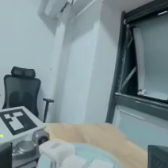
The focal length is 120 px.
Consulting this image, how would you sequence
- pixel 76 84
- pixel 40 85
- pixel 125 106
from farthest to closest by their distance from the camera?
pixel 40 85
pixel 76 84
pixel 125 106

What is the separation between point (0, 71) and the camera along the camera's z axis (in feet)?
5.254

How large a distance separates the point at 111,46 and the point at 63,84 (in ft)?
2.908

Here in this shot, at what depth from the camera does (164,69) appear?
0.987 m

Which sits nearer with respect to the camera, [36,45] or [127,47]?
[127,47]

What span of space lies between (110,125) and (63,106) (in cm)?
98.0

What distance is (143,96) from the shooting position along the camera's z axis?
46.59 inches

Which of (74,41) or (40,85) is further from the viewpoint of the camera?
(40,85)

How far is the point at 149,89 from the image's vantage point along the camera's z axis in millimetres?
1162

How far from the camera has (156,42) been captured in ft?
3.317

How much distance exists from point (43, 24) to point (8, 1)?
712 mm

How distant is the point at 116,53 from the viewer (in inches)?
46.34

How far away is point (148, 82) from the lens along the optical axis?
116.3 cm

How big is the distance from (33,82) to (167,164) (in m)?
1.797

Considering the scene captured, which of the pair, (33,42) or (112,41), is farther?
(33,42)

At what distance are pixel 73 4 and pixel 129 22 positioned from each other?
87.7 cm

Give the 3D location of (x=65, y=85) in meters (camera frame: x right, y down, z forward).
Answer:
(-0.263, 0.027, 1.671)

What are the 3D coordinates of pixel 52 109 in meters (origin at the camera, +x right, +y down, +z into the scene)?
(-0.462, 0.382, 1.702)

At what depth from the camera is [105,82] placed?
1.149 m

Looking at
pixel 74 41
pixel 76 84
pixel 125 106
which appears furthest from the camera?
pixel 74 41

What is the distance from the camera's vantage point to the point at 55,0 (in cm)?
139.6

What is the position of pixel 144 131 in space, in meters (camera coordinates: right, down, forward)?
(0.510, 0.388, 0.904)

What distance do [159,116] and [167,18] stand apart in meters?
0.822
